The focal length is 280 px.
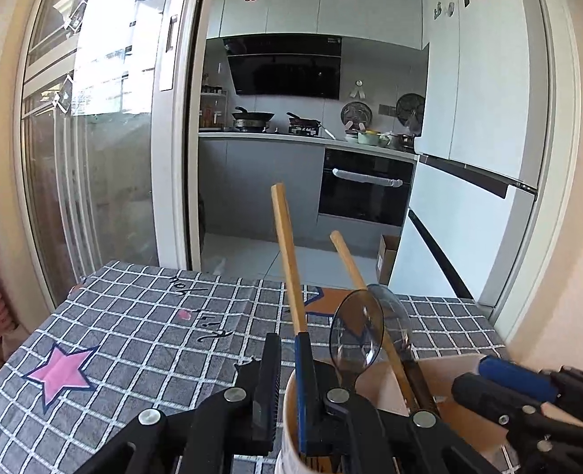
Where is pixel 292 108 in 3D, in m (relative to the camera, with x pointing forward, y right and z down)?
(2.141, 0.007, -1.077)

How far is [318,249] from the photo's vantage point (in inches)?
78.17

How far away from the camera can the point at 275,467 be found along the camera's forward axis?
16.6 cm

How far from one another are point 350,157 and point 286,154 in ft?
1.38

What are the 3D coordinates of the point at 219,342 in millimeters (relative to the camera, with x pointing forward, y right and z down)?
(326, -93, 133)

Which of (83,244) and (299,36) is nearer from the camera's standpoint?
(83,244)

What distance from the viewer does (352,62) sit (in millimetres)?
1894

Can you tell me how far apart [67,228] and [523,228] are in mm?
1083

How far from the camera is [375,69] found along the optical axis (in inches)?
74.26

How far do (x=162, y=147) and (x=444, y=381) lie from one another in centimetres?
50.7

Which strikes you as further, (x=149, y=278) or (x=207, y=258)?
(x=207, y=258)

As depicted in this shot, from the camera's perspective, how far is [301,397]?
0.08 m

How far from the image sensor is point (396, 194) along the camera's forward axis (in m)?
1.75

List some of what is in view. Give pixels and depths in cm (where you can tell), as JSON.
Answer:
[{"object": "glass sliding door", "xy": [98, 165]}, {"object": "white fridge", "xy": [474, 188], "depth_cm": 59.6}, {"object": "table", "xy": [107, 345], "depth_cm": 28.6}]

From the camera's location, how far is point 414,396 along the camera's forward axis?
0.14m

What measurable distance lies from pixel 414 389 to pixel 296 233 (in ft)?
6.04

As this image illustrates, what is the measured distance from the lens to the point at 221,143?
184.4 centimetres

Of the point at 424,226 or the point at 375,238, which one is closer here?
the point at 424,226
